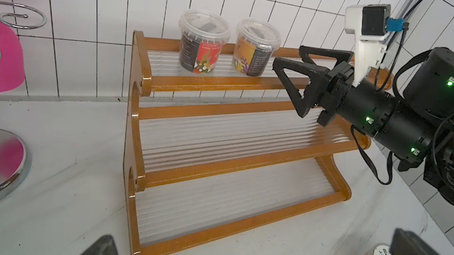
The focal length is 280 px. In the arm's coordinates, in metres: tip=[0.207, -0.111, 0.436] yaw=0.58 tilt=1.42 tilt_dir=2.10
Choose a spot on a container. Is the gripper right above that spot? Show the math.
Container: pixel (204, 28)
Spot straight below the gripper: below the image
Error right in the image ≈ -0.036 m
Error up in the image ≈ 0.288 m
Image right, in the arm's axes = (cos(yaw), sin(yaw)) = (cos(0.58), sin(0.58)) = (0.836, 0.548)
Image up, in the arm's axes = (-sin(yaw), cos(yaw)) = (-0.548, 0.836)
Move = error right × image right + error up × image up = -0.036 × (0.836, 0.548) + 0.288 × (-0.548, 0.836) = (-0.188, 0.221) m
Goal = tip + move = (0.207, -0.111) + (-0.188, 0.221) = (0.019, 0.110) m
Length of the move = √((-0.188)² + 0.221²) = 0.290 m
Lined up (within 0.02 m)? 0.290 ≥ 0.02, so no
